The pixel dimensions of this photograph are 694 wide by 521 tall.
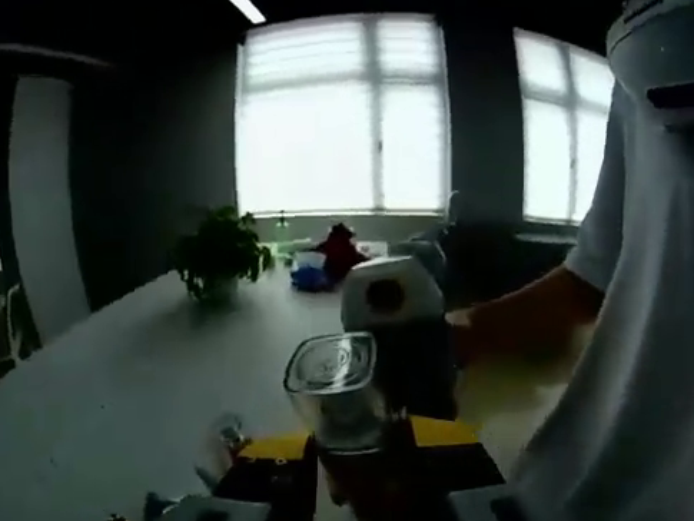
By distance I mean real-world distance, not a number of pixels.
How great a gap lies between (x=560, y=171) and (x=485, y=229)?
0.98 metres

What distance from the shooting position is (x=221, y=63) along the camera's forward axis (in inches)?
85.61

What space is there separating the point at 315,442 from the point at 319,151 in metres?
2.52

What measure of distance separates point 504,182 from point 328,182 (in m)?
1.47

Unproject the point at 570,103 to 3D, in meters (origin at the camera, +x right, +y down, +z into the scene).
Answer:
(2.043, -1.497, 1.956)

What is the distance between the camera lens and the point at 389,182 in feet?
7.98

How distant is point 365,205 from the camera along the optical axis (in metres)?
2.51

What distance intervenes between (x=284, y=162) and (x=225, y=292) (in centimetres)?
170.5

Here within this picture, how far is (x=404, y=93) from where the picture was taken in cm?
219.9

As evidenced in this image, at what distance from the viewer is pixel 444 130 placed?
225.2cm

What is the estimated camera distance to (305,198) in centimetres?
253.6

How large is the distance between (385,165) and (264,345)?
1.98 metres

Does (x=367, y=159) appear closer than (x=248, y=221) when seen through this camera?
No

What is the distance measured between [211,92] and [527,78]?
280.3cm

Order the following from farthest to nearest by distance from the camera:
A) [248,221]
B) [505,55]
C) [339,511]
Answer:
[505,55]
[248,221]
[339,511]

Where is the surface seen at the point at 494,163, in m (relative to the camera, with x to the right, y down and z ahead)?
(1.197, -0.807, 2.191)

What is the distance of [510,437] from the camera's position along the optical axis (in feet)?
1.35

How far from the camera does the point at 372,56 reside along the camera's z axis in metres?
2.12

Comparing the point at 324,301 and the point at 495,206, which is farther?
the point at 495,206

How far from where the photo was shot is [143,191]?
2515 mm

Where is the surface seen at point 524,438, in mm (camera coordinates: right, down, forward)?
(315, 307, 399)

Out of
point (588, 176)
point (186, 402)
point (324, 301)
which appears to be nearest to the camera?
point (186, 402)

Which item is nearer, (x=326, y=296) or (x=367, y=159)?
(x=326, y=296)
